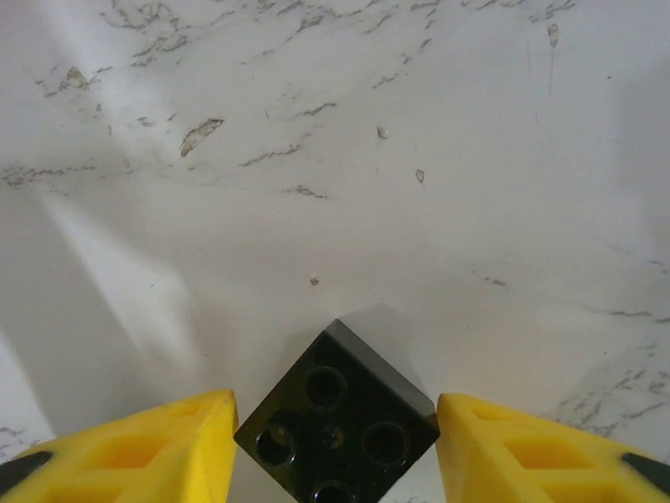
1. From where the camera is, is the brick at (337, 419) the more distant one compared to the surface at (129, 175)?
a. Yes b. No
b. No
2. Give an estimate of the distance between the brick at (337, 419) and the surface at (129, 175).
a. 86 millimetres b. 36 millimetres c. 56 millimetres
a. 86 millimetres
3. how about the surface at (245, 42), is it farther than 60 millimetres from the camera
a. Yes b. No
a. Yes
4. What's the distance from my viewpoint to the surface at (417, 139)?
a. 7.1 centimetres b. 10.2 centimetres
b. 10.2 centimetres
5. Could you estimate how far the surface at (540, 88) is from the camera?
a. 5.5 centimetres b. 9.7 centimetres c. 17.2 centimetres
b. 9.7 centimetres
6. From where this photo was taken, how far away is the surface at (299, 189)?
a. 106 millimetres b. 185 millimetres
a. 106 millimetres
